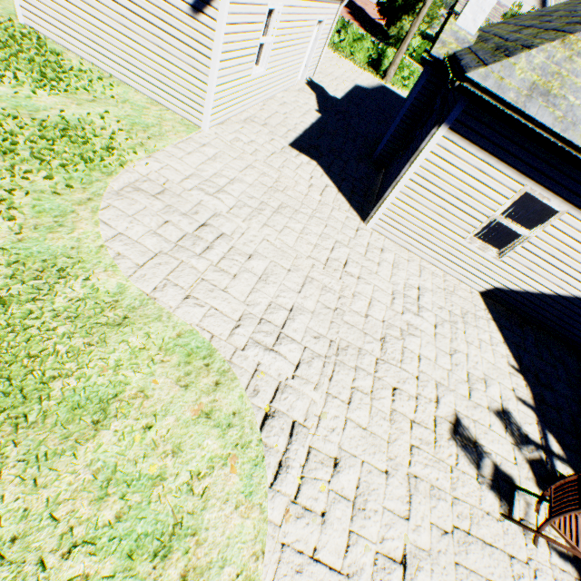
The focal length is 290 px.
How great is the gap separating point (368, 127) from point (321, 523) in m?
13.7

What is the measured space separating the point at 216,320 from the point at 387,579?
12.2 feet

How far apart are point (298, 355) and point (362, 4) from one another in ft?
174

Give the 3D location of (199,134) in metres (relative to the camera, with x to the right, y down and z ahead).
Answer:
(-2.26, -3.86, 7.21)

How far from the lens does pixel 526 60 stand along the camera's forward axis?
5016 mm

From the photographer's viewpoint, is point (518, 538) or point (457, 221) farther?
point (457, 221)

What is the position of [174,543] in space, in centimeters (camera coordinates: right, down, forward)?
(-112, 244, 280)

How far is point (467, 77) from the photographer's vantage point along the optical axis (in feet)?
16.2

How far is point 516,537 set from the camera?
13.5 ft

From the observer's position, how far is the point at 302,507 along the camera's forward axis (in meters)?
3.37

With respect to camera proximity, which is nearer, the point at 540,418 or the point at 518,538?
the point at 518,538

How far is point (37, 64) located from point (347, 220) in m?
7.70

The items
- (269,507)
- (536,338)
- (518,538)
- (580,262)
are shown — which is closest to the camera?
(269,507)

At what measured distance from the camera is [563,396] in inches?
255

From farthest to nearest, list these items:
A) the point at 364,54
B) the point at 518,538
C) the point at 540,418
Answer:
the point at 364,54 → the point at 540,418 → the point at 518,538

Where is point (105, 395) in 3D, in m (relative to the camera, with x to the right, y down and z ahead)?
(-2.10, 1.19, 3.29)

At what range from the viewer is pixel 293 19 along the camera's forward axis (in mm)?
8742

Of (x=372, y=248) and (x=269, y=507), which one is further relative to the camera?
(x=372, y=248)

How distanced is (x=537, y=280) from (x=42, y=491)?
9.59 metres

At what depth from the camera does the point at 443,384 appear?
17.5 ft

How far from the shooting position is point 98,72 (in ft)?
23.5

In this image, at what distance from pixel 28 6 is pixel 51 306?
27.2ft

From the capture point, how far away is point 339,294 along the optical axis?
5.71 metres
